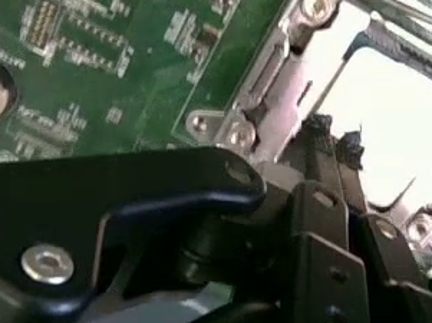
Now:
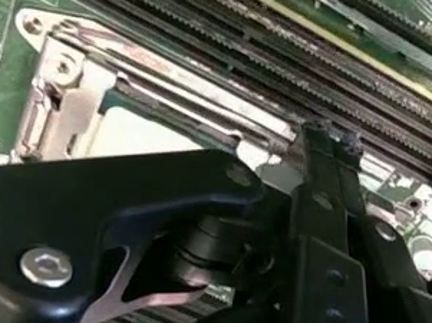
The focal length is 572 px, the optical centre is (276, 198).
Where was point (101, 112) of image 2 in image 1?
[345, 57]
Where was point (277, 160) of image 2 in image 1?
out of view
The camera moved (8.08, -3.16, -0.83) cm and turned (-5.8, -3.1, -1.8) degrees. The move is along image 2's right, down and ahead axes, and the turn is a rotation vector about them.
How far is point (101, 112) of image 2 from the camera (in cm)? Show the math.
Same point in image 1: (345, 57)
Lens distortion: small
With the camera's turn undone = (345, 57) rotated by (5.8, 3.1, 1.8) degrees = (385, -5)
Parallax in x = 385 − 101 = 284 px
Pixels from centre = 385 − 276 = 109 px
Depth = (focal length × move right − pixels from centre × move ahead) ÷ parallax = (572 × 8.08 − 109 × (-0.83)) ÷ 284 = (4621.76 − (-90.47)) ÷ 284 = 4712.23 ÷ 284 = 16.6 cm
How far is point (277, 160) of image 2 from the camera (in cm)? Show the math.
Same point in image 1: out of view, so can't triangulate
Depth ≈ 16.8 cm
